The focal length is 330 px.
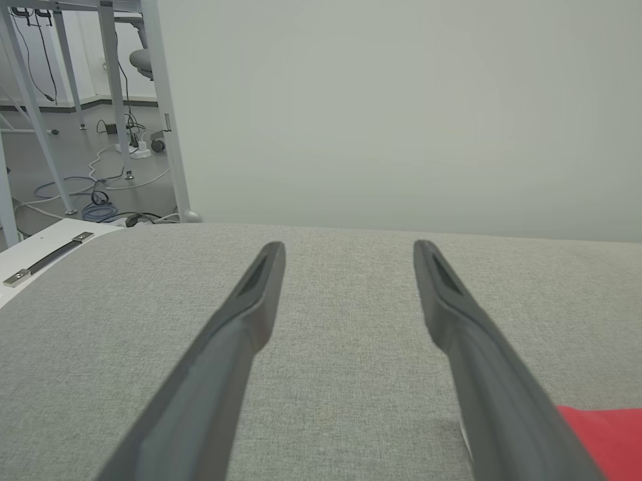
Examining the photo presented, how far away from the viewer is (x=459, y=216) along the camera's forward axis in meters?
0.703

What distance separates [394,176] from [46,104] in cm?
281.4

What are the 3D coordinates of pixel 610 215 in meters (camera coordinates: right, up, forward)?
(0.639, 0.055, 0.671)

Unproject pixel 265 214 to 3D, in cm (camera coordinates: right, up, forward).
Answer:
(-12.5, 6.2, 74.2)

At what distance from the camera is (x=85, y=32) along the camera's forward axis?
2.315 meters

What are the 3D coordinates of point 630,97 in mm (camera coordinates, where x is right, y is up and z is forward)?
(567, 261, 541)

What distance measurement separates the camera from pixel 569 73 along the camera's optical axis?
530 millimetres

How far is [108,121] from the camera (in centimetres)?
231.6

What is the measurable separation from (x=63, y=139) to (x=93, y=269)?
221.2 cm

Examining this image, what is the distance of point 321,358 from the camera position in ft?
0.908

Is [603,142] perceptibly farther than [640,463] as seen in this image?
Yes

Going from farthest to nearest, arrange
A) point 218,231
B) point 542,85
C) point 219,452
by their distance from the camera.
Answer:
point 542,85, point 218,231, point 219,452

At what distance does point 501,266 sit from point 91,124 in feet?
9.072

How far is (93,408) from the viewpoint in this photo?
24.1cm

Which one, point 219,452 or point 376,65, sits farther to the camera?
point 376,65

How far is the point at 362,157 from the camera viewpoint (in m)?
0.649

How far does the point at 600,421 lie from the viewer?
0.224 m

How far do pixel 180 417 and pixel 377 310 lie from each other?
0.917 ft

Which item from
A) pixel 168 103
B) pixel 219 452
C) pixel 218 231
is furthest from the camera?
pixel 168 103

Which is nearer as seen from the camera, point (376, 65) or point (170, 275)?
point (170, 275)

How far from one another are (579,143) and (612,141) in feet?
0.212

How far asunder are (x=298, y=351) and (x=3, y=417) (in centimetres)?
21.7

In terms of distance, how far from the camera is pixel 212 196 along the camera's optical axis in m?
0.731
